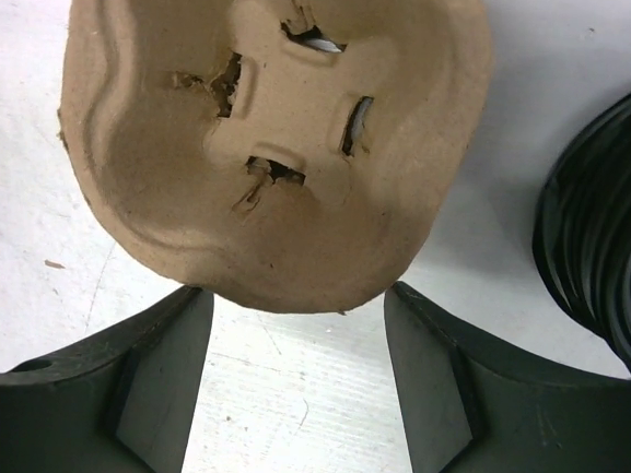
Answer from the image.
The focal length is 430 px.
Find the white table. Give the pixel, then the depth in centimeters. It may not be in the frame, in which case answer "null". (285, 412), 22.9 cm
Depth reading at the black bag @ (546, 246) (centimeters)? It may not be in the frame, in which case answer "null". null
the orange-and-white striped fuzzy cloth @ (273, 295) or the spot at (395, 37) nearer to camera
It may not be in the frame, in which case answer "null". null
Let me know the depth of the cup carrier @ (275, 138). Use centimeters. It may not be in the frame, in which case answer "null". about 14.9 cm
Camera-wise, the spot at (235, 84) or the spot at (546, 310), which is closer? the spot at (235, 84)
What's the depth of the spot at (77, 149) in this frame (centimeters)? about 12.0 cm
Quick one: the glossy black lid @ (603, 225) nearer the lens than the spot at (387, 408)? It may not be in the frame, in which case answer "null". yes
